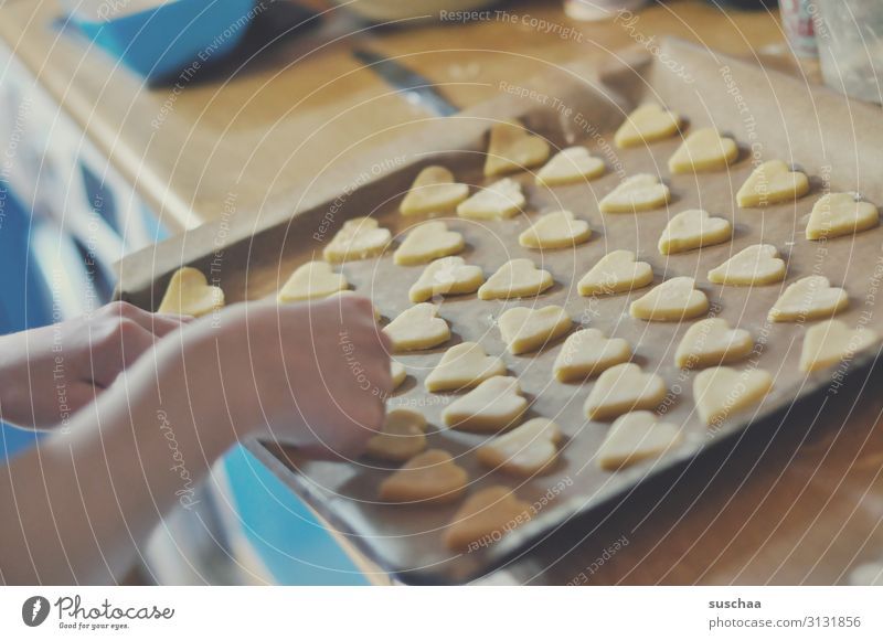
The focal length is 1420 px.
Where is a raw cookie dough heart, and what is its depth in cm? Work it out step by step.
Pixel: (636, 440)
Edges: (596, 458), (677, 425)
Apparent size = sqrt((677 - 596)^2 + (458 - 425)^2) = 87 px
Physical size: about 4.5 cm
Distance = focal length * physical size / apparent size = 1420 * 4.5 / 87 = 73.4 cm
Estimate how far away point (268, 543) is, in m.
0.80
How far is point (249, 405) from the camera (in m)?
0.78
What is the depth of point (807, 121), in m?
0.92
